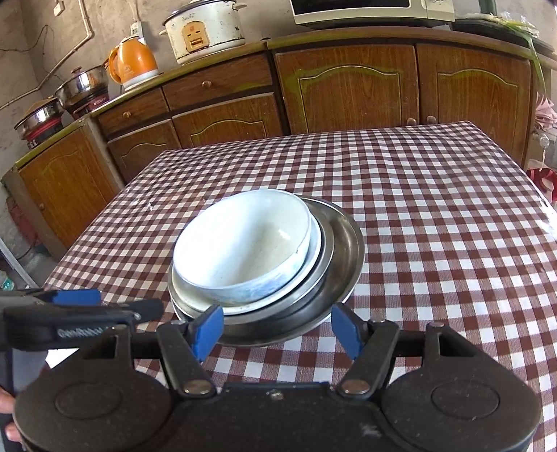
### Please report the distance between the lens and the spot at pixel column 483, row 167. (Unit: millimetres)
roughly 376 mm

### Does the spot at pixel column 117, row 43 appear closer to the camera than the spot at pixel column 292, row 343 in this picture?
no

### which of the spot at pixel column 309, row 274 and the spot at pixel column 427, row 168 does the camera see from farther away
the spot at pixel column 427, row 168

### I need to know: is the spot at pixel column 444, row 62 over 1000 mm from the camera?
no

### Estimate the true distance between the spot at pixel column 309, row 274 and the spot at pixel column 483, row 167. (Unit: millimetres)
roughly 410 mm

### Camera-to-spot at pixel column 412, row 229 range? (Unit: millimetres)
roughly 309 mm

